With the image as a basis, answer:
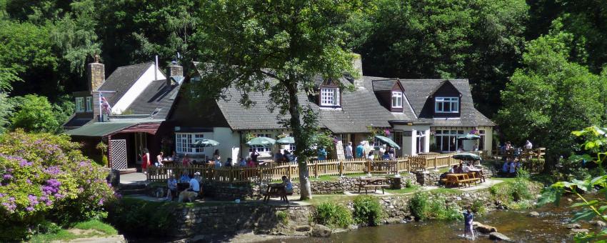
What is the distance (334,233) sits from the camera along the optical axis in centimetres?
2045

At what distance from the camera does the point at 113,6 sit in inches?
2000

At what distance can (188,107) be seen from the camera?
29.5m

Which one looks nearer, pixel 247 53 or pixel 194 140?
pixel 247 53

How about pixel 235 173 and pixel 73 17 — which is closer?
pixel 235 173

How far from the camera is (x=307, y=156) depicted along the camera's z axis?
21.1 metres

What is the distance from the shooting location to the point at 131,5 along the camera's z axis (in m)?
50.4

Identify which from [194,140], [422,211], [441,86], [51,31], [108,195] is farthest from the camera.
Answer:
[51,31]

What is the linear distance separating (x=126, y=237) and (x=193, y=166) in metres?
4.98

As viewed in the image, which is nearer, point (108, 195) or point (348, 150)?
point (108, 195)

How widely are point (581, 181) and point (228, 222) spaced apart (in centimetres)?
1804

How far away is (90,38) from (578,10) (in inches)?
1803

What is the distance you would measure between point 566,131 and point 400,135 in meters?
10.3

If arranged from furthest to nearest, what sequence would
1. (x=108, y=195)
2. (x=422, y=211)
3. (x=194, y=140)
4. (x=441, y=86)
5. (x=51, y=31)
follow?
(x=51, y=31) → (x=441, y=86) → (x=194, y=140) → (x=422, y=211) → (x=108, y=195)

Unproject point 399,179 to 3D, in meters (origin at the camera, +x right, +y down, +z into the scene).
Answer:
(5.02, 3.04, 25.03)

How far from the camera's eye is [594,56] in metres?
39.1

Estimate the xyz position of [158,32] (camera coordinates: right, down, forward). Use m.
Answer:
(-15.26, -9.38, 50.53)

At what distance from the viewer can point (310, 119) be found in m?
21.2

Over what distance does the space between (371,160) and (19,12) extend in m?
45.3

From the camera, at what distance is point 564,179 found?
31.4 metres

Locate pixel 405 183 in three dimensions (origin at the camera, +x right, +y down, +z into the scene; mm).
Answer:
(5455, 3288, 25484)

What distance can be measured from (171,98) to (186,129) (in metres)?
6.23

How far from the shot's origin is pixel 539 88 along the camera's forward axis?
30.0m
